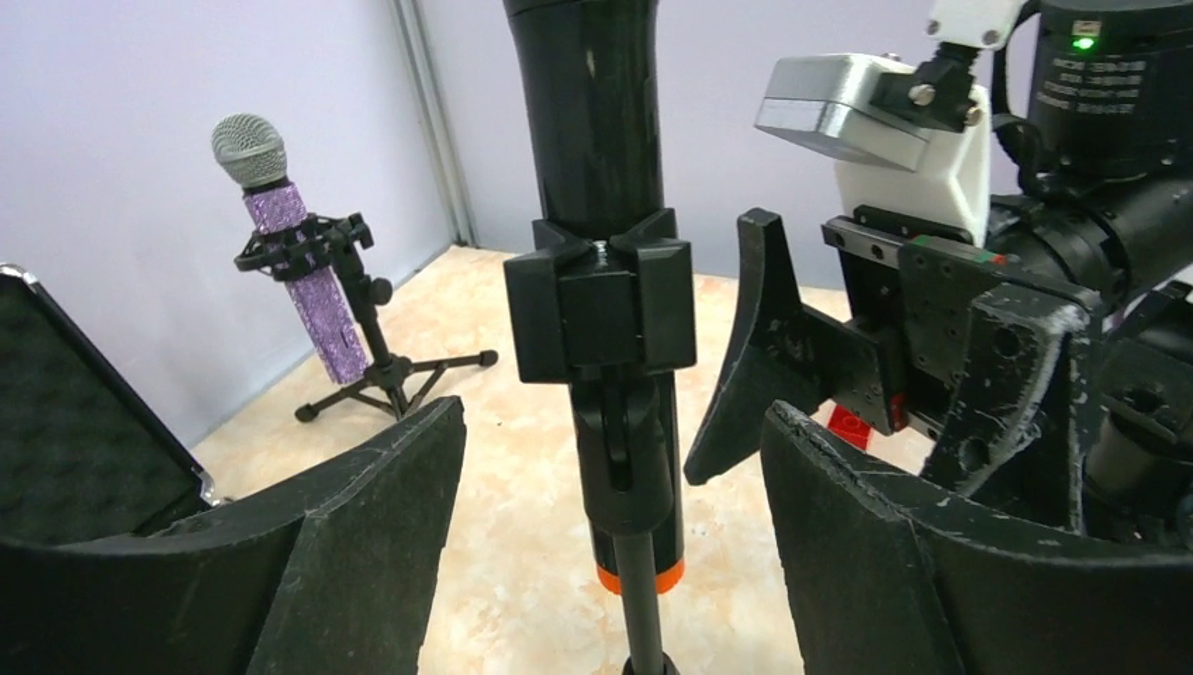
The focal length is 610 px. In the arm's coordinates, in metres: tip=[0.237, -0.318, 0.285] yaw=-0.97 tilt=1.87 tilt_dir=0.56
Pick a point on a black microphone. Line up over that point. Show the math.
Black microphone: pixel (602, 301)
Spot straight below the gripper: (606, 416)
Gap right in the picture ≈ 0.003 m
Gap up in the picture ≈ 0.009 m
Picture right, in the arm's axes = (cos(yaw), sin(yaw)) = (cos(-0.97), sin(-0.97)) = (0.565, -0.825)
Picture up, in the arm's axes = (-sin(yaw), cos(yaw)) = (0.825, 0.565)
Move = gap right × picture right + gap up × picture up = 0.003 × (0.565, -0.825) + 0.009 × (0.825, 0.565) = (0.009, 0.003) m
Goal = tip + move = (0.237, -0.318) + (0.009, 0.003) = (0.246, -0.315) m
Length of the move = √(0.009² + 0.003²) = 0.009 m
Lined up to begin with (within 0.02 m)? 0.009 < 0.02, so yes
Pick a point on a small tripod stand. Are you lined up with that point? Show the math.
Small tripod stand: pixel (325, 246)
Spot straight below the gripper: (606, 416)
Gap right in the picture ≈ -0.228 m
Gap up in the picture ≈ 0.314 m
Picture right, in the arm's axes = (cos(yaw), sin(yaw)) = (cos(-0.97), sin(-0.97)) = (0.565, -0.825)
Picture up, in the arm's axes = (-sin(yaw), cos(yaw)) = (0.825, 0.565)
Move = gap right × picture right + gap up × picture up = -0.228 × (0.565, -0.825) + 0.314 × (0.825, 0.565) = (0.130, 0.366) m
Goal = tip + move = (0.237, -0.318) + (0.130, 0.366) = (0.367, 0.048) m
Length of the move = √(0.130² + 0.366²) = 0.388 m
Lined up (within 0.02 m)? 0.388 ≥ 0.02, so no
